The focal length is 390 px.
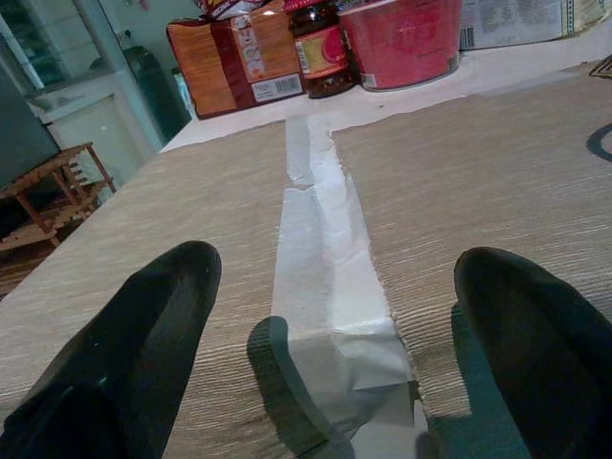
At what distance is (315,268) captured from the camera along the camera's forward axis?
16.6 cm

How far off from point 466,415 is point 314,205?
0.414 feet

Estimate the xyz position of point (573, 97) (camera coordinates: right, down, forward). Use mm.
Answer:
(173, -87, 252)

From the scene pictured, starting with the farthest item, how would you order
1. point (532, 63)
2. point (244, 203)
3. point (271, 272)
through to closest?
point (532, 63), point (244, 203), point (271, 272)

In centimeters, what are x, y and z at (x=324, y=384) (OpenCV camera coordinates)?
(0.5, 5.6, 13.8)

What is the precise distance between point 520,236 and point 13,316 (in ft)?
0.811

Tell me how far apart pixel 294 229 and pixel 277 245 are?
15 mm

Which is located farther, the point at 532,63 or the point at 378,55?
the point at 378,55

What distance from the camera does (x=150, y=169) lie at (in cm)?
38.9

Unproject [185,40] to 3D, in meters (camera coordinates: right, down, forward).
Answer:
(-0.157, -0.239, 0.487)

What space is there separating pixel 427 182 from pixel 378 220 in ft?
0.136

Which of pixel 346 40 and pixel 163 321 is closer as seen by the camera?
pixel 163 321

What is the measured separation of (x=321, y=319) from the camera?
13.8cm

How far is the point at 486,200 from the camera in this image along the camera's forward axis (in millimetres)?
175

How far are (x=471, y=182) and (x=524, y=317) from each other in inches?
5.18

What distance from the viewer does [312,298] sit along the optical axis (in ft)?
0.491

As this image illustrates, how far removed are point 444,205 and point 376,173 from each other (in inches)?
2.42

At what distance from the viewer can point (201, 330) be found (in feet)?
0.305

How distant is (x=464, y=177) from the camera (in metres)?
0.200

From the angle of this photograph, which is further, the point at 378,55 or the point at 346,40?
the point at 346,40

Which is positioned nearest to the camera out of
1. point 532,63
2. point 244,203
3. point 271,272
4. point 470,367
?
point 470,367

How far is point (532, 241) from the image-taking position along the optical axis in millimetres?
143

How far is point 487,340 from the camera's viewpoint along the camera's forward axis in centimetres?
8.8
